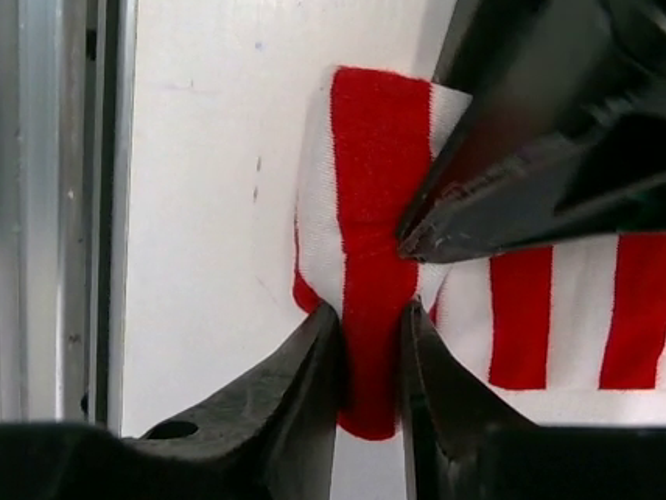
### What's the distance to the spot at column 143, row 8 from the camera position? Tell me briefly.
Around 152 mm.

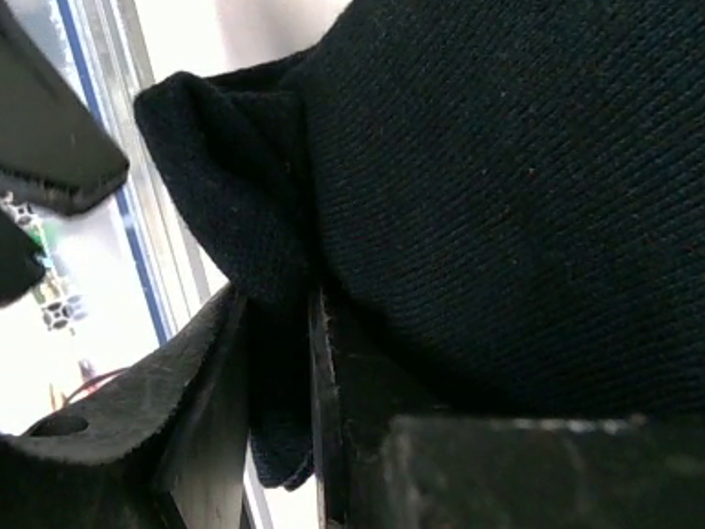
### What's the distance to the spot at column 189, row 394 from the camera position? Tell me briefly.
Around 87 mm.

